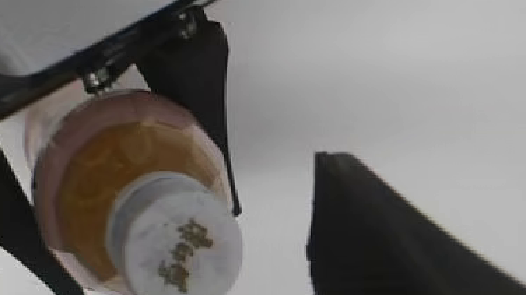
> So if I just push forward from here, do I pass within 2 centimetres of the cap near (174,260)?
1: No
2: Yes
1: No
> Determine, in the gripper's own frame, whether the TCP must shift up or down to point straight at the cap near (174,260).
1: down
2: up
1: down
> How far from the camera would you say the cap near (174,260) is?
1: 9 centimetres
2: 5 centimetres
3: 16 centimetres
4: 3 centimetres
3: 16 centimetres
